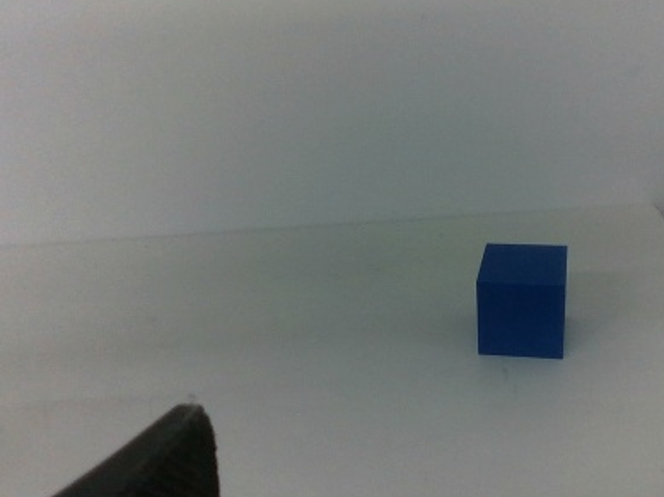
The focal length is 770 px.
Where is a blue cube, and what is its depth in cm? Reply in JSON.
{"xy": [523, 299], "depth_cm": 44.1}
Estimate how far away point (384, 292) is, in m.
0.549
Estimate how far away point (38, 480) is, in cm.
39.0
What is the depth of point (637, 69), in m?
0.604
